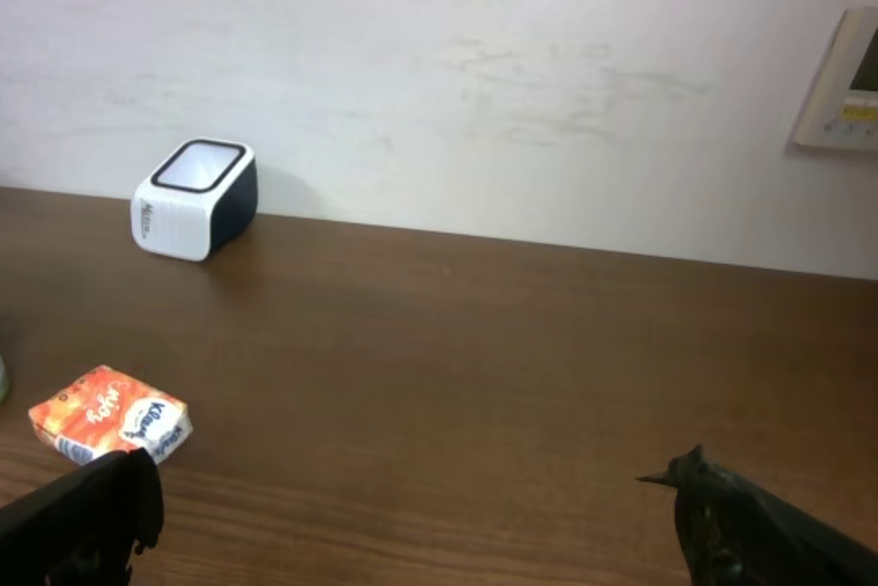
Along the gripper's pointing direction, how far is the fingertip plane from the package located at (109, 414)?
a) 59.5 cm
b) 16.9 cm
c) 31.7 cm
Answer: b
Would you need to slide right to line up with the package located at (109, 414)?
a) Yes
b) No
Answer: b
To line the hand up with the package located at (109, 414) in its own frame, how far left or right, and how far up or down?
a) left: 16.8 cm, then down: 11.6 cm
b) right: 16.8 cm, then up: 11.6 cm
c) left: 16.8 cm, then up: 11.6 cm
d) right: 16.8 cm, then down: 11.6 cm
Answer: a
